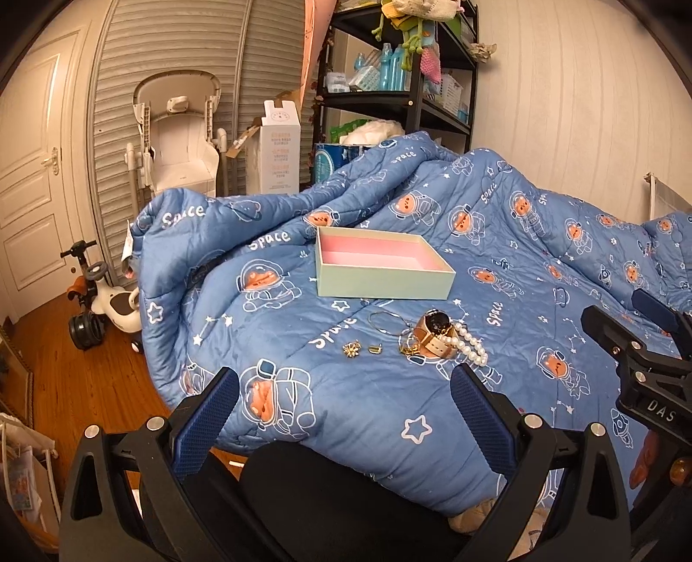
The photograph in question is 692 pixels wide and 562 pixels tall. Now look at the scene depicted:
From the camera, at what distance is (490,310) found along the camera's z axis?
375 millimetres

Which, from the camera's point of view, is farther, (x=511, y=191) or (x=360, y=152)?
(x=360, y=152)

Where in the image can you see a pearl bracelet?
(472,343)

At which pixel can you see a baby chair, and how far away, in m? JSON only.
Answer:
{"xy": [181, 133], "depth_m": 1.007}

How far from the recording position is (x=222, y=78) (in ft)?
3.391

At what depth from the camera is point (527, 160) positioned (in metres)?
1.103

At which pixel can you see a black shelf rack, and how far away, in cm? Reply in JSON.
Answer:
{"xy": [414, 99], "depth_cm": 71.6}

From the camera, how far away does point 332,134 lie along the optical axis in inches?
66.17

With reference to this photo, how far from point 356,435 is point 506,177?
684mm

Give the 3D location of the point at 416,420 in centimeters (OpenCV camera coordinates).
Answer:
(6.2, 11.2, 20.4)

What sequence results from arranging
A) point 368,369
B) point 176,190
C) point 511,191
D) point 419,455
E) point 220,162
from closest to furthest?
point 419,455 → point 368,369 → point 176,190 → point 511,191 → point 220,162

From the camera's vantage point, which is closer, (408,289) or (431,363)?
(431,363)

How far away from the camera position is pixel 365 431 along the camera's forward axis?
203 millimetres

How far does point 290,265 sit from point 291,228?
0.087 m

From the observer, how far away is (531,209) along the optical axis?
548mm

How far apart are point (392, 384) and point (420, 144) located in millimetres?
669

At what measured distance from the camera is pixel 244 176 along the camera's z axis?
137.2cm

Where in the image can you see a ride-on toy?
(103, 302)

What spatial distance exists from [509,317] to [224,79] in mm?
1734

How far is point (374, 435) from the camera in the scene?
200 mm

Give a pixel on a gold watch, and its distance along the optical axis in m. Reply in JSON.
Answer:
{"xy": [434, 333], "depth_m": 0.285}

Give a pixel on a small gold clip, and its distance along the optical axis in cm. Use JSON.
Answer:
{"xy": [375, 348], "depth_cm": 28.5}

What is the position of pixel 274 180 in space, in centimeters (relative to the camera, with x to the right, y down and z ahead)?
(-20.1, -31.4, 68.6)
